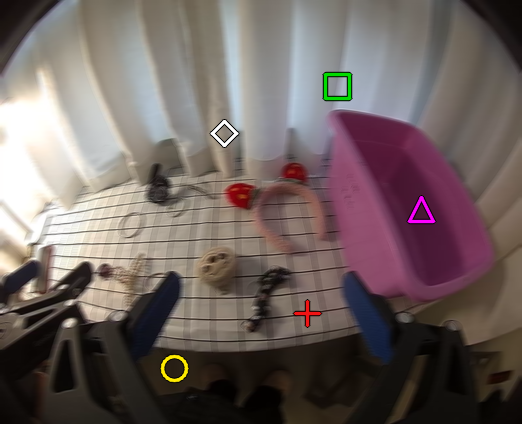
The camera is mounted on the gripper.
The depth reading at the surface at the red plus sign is 32 centimetres.
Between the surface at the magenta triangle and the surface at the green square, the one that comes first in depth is the surface at the green square.
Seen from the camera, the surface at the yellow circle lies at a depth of 82 centimetres.
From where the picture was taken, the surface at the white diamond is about 39 centimetres away.
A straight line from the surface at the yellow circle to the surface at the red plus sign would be 101 centimetres long.
